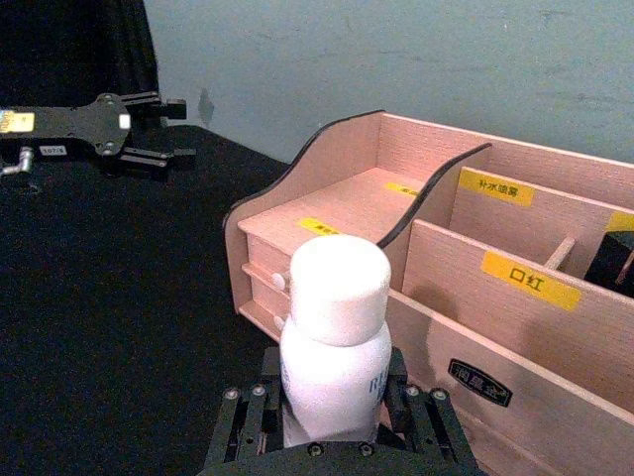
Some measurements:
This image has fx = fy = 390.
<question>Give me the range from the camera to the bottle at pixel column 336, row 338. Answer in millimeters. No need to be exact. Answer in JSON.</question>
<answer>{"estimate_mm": 123}</answer>
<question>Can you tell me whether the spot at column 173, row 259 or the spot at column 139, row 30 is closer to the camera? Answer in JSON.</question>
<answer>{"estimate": "spot at column 173, row 259"}</answer>
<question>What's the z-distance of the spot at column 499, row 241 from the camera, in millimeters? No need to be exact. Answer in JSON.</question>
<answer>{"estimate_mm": 277}</answer>
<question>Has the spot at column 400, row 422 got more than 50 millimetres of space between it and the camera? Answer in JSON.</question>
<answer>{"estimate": true}</answer>
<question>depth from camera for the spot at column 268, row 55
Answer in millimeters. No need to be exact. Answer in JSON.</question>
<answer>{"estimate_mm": 598}</answer>
